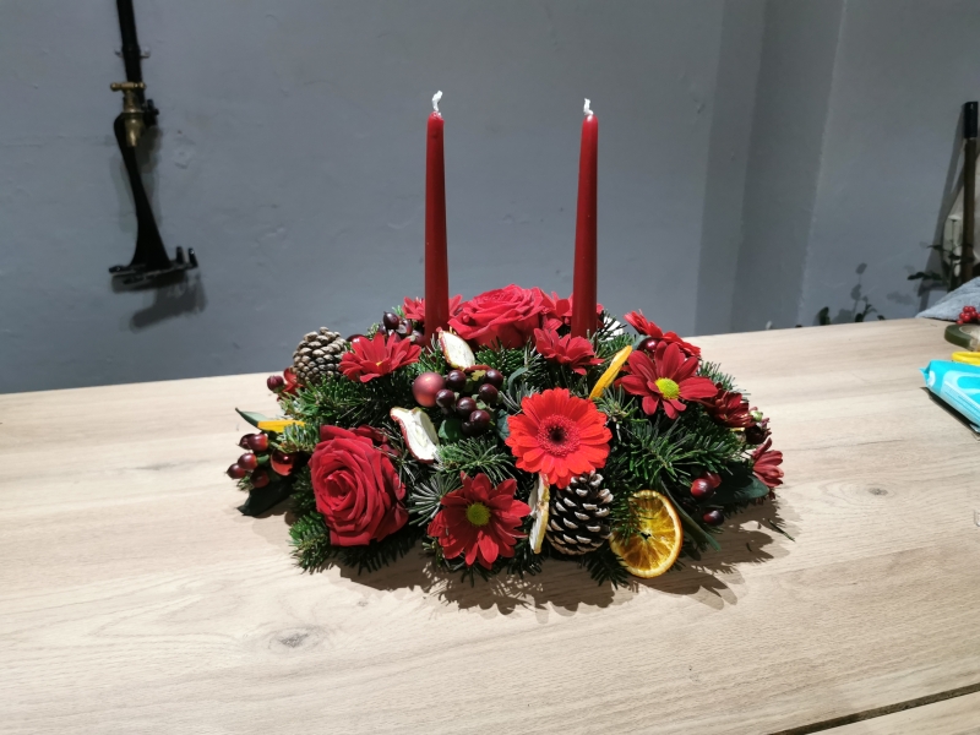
> Work out how long the floral arrangement is.
416 mm.
> need width of the red rose seen at (355, 488)
64 mm.
> Tell me the actual length of the red rose seen at (355, 488).
91 mm.
> Is the width of the dried orange slice seen at (649, 535) above 99 mm? Write 1 for yes and 0 for no.
0
> Wider than 90 mm? I mean the pine cone seen at (580, 515). Write 1 for yes and 0 for no.
0
> How much distance lies between the red rose seen at (355, 488) and the pine cone seen at (580, 515), point to point?
164 mm.
